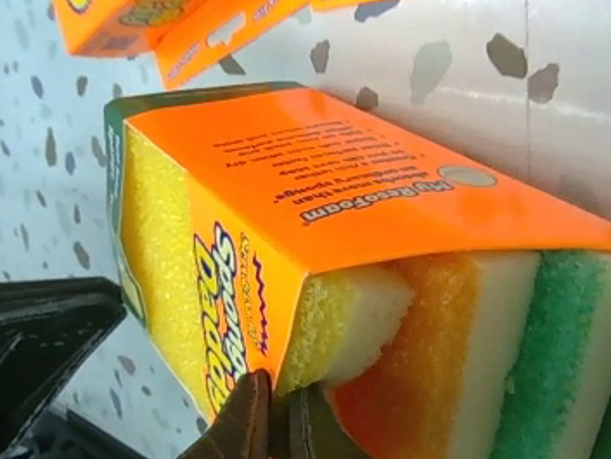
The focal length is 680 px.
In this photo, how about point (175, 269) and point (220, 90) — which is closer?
point (175, 269)

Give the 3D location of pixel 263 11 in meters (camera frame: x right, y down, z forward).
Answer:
(-0.015, -0.076, 0.249)

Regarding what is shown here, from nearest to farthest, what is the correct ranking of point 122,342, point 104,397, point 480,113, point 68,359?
point 480,113, point 68,359, point 122,342, point 104,397

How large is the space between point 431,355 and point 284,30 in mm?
149

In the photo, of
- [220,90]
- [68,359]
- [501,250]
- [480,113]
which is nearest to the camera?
[501,250]

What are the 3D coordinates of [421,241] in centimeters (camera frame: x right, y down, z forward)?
(2.1, 0.3, 12.8)

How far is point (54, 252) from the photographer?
452 mm

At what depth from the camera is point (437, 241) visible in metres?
0.13

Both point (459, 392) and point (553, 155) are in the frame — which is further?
point (553, 155)

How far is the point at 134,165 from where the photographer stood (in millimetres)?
189

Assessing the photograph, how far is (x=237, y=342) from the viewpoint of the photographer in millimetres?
145

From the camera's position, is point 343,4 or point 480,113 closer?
point 480,113

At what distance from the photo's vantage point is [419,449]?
0.14 m

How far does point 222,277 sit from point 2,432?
0.15 meters

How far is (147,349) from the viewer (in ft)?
1.25

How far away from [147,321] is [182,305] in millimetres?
34

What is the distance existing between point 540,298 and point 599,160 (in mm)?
51

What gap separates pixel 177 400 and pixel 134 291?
177 mm

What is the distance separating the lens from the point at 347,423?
0.470 ft

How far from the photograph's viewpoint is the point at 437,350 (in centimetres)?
13.2

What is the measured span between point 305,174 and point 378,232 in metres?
0.03

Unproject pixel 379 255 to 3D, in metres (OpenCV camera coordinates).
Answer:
(0.013, 0.005, 0.122)

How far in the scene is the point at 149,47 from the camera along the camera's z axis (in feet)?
0.98
